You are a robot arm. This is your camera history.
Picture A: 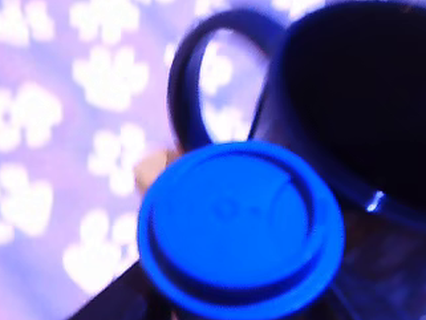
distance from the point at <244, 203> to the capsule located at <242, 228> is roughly 5 mm
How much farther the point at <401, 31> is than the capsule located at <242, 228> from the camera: 81 mm.
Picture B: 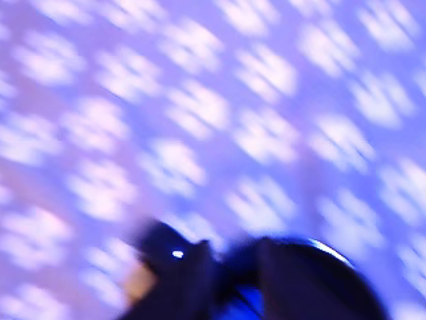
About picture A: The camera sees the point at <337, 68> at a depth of 186 mm.
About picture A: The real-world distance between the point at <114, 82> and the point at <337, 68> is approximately 110 mm.
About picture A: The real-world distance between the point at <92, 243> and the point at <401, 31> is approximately 126 mm.
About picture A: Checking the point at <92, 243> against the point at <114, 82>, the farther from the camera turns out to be the point at <114, 82>.
